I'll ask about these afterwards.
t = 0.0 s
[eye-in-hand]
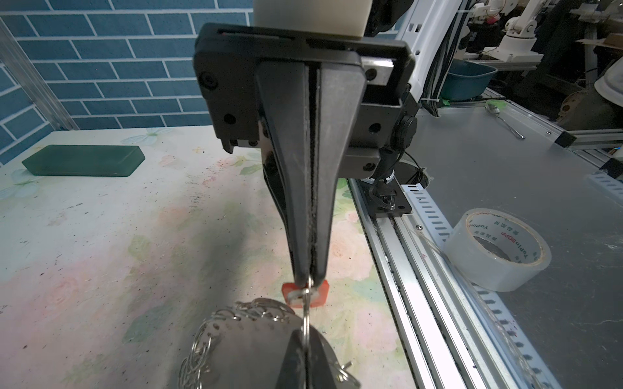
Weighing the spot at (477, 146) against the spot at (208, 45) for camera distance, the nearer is the spot at (208, 45).
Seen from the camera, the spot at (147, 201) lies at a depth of 0.383 m.
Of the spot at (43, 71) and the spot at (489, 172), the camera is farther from the spot at (43, 71).
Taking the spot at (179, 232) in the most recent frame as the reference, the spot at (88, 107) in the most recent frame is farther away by 0.245 m.
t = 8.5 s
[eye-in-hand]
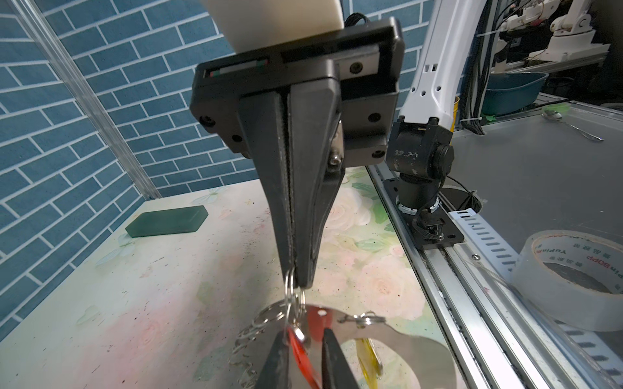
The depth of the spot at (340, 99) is 0.083 m.
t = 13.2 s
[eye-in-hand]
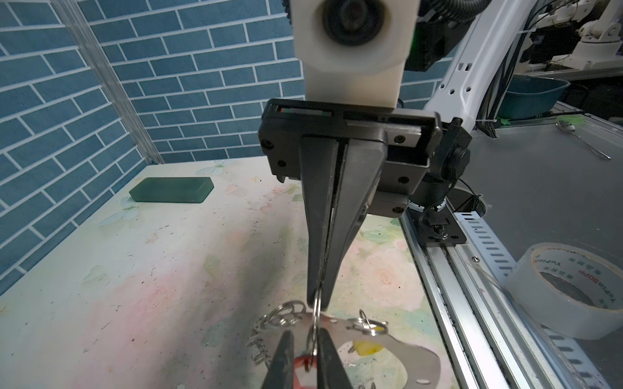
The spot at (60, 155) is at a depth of 0.495 m.
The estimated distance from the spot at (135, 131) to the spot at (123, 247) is 0.405 m.
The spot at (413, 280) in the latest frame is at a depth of 0.317 m.
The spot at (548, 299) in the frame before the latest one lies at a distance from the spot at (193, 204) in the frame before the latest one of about 0.708 m.
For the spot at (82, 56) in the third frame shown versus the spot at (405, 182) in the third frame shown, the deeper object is the spot at (82, 56) in the third frame shown.
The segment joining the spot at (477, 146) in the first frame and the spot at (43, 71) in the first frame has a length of 1.036 m.
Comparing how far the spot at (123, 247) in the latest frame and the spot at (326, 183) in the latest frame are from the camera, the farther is the spot at (123, 247) in the latest frame.
